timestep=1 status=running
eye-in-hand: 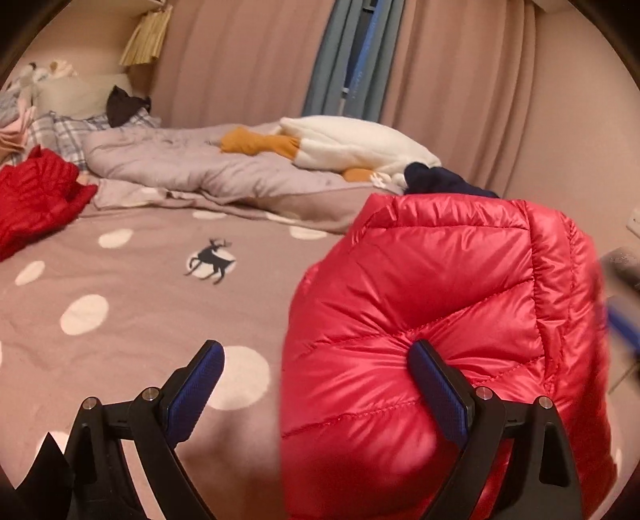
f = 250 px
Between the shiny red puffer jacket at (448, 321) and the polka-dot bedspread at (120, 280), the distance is thirty-four centimetres.
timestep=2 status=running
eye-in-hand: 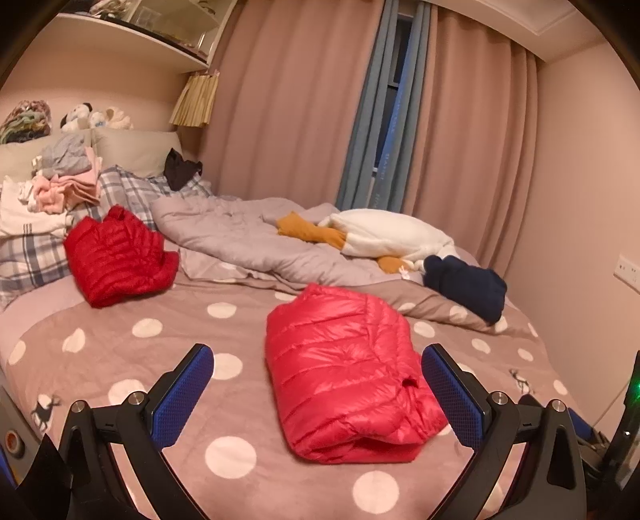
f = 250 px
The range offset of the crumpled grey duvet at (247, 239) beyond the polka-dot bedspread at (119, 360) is fifty-one centimetres.
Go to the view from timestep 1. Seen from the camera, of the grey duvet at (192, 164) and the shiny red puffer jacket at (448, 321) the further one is the grey duvet.
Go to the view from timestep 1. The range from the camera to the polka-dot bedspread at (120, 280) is twenty-three centimetres.
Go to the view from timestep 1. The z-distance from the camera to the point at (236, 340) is twenty-two centimetres.
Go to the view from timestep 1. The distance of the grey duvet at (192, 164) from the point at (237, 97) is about eighty-one centimetres.
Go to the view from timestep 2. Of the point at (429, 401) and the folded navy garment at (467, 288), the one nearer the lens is the point at (429, 401).
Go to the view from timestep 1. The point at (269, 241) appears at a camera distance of thirty-eight centimetres.
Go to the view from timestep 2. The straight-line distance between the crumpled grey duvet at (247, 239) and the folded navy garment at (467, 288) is seventy-three centimetres.
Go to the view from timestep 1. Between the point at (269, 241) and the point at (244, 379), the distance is twenty-four centimetres.
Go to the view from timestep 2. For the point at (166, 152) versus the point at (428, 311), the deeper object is the point at (166, 152).
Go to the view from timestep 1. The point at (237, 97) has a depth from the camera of ninety-eight centimetres.
